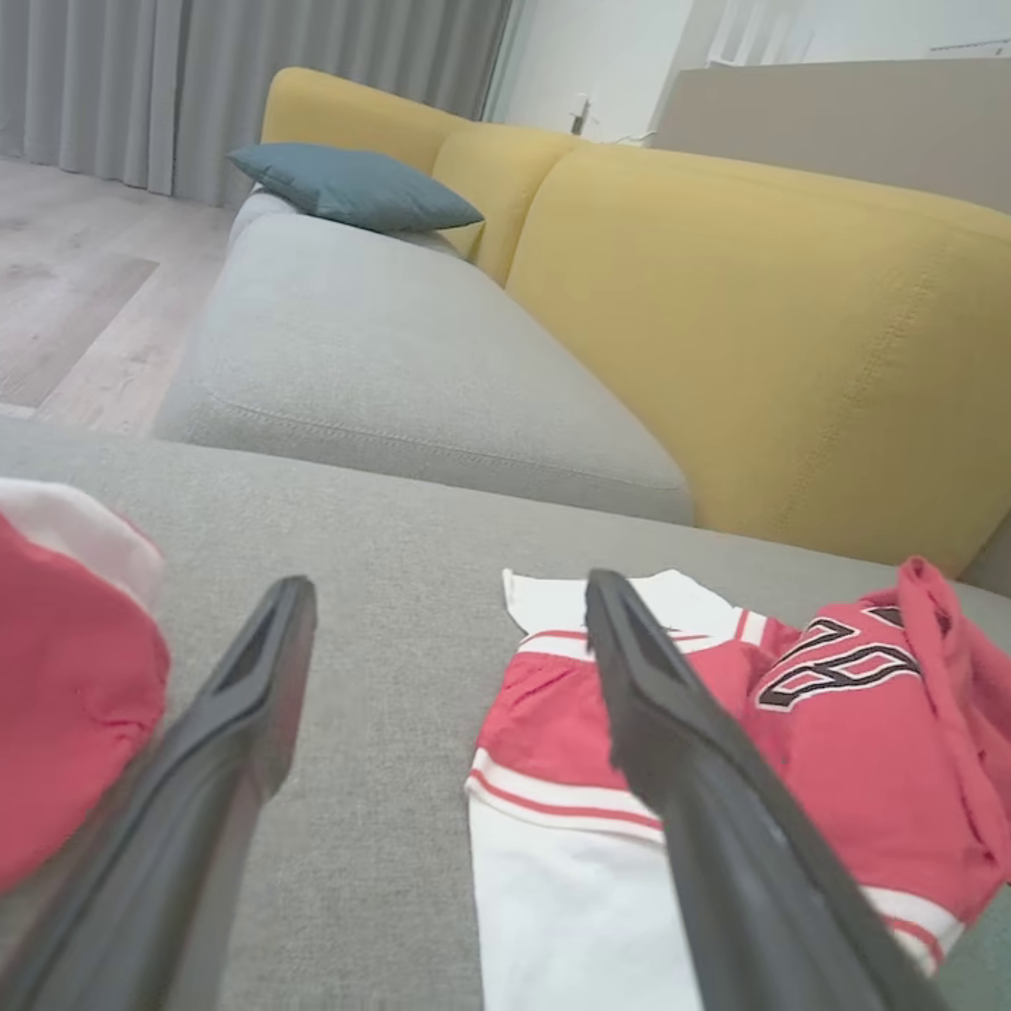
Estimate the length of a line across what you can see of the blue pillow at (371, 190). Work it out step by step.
True size ≈ 64.7 cm
Edge pixels: (231, 155), (481, 218)
Size in pixels = sqrt((481 - 231)^2 + (218 - 155)^2) = 258 px
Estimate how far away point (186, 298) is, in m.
1.938
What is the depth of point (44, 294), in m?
1.646
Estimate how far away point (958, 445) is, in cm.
67.5
